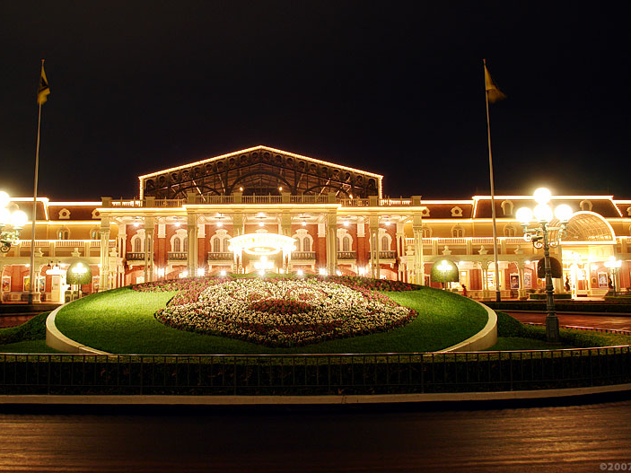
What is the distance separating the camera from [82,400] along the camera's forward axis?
9.46m

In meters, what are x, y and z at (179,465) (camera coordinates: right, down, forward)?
(-1.90, 3.21, 6.68)

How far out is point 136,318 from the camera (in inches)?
627

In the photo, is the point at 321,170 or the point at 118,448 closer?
the point at 118,448

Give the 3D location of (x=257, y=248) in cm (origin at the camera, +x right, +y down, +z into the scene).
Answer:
(-345, 68, 2838)

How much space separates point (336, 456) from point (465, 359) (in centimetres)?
467

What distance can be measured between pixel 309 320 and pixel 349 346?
184cm

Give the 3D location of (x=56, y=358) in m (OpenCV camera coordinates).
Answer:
(-5.47, 2.59, 9.87)

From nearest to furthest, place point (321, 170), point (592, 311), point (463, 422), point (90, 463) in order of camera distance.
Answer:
1. point (90, 463)
2. point (463, 422)
3. point (592, 311)
4. point (321, 170)

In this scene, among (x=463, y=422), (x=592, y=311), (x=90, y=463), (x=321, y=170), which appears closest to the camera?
(x=90, y=463)

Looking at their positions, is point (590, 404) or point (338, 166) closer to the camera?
point (590, 404)

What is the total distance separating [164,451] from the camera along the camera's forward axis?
719 cm

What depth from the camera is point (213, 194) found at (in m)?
47.0

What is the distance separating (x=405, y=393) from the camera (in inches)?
405

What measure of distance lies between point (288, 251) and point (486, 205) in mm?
32453

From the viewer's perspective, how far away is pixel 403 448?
760 centimetres

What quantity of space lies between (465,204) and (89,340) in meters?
49.0

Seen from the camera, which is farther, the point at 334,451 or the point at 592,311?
the point at 592,311

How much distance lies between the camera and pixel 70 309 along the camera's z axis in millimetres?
17089

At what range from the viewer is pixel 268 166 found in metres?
46.3

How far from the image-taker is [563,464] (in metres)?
7.12

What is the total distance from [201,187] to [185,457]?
138 ft

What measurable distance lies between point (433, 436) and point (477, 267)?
141ft
